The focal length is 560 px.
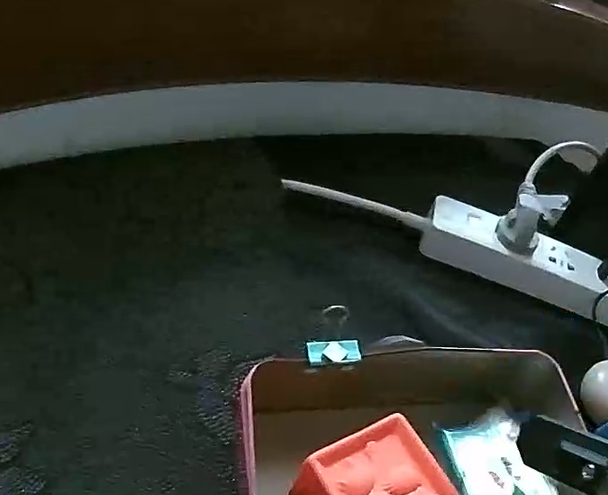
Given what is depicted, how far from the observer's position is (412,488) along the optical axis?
0.725 ft

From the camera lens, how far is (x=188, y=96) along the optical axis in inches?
16.95

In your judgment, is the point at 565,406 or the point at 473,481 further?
the point at 565,406

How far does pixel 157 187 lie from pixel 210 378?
0.17 meters

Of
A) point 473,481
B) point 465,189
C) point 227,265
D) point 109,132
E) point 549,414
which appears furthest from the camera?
point 465,189

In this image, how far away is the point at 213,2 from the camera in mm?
375

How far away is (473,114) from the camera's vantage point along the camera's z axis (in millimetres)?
541

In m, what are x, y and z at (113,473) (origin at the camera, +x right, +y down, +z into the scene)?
(-0.098, 0.110, 0.252)

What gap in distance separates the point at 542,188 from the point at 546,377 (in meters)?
0.29

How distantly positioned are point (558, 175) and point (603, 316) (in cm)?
20.2

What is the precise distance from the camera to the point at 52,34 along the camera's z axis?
1.132ft

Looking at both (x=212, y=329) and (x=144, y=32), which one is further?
(x=144, y=32)

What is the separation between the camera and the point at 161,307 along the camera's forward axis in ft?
1.08

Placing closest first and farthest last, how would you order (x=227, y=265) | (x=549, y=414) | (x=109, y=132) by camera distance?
(x=549, y=414), (x=227, y=265), (x=109, y=132)

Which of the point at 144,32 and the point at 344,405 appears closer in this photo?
the point at 344,405

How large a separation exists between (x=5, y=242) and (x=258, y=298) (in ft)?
0.60

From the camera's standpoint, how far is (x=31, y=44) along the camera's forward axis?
344 millimetres

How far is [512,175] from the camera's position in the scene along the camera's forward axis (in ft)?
1.70

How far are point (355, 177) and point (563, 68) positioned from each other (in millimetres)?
274

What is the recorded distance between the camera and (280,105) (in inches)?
18.35

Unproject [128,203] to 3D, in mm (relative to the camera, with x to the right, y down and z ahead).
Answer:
(-126, -36, 389)

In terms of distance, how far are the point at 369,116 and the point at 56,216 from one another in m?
0.29

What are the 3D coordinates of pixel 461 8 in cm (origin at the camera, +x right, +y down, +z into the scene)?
(13.0, -21.6, 44.0)
